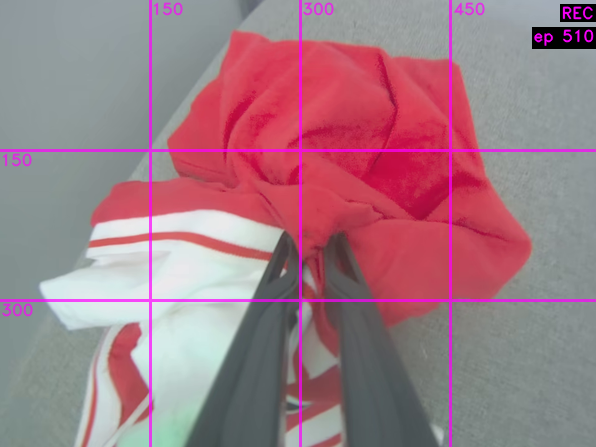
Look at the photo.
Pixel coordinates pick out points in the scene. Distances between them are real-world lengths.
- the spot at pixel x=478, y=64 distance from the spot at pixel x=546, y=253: 165 millimetres
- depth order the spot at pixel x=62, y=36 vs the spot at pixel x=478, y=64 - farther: The spot at pixel x=62, y=36
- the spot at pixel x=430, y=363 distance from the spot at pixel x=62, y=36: 412 millimetres
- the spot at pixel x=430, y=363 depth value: 170 millimetres
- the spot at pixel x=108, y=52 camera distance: 339 millimetres
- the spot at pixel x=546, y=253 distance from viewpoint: 182 millimetres
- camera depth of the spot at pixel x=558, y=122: 215 millimetres
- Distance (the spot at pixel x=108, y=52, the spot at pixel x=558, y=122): 442 millimetres
